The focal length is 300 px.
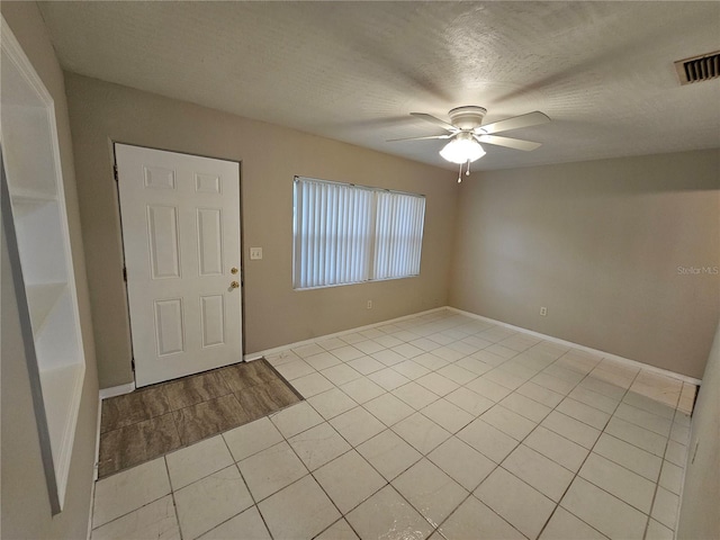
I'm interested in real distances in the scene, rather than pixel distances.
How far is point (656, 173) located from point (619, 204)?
0.40 meters

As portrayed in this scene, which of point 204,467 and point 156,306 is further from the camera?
point 156,306

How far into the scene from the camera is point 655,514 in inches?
64.4

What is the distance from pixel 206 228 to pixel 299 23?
183cm

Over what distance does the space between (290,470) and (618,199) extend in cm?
424

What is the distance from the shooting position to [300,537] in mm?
1435

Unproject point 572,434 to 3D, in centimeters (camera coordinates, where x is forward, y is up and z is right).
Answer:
(222, -124, 159)

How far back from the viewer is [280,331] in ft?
10.8

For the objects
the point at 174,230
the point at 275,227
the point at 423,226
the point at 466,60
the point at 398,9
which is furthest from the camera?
the point at 423,226

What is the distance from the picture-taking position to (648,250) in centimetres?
324

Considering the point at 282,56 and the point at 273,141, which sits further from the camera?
the point at 273,141

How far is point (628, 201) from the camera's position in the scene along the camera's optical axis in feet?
10.9

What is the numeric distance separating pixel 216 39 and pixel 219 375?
101 inches

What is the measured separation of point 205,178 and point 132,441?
2.03m

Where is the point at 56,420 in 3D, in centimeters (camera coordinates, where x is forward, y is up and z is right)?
(104, -53, -107)

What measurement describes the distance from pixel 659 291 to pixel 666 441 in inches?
68.3

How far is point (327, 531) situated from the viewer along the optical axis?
57.7 inches

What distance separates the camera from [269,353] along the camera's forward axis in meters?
3.21

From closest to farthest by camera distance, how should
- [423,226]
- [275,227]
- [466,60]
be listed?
[466,60] < [275,227] < [423,226]

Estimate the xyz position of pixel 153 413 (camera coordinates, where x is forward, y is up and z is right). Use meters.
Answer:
(2.22, -1.08, -1.55)

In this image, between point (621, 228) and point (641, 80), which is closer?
point (641, 80)

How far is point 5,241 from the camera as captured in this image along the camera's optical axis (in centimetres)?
70

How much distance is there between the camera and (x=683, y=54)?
1.46 metres
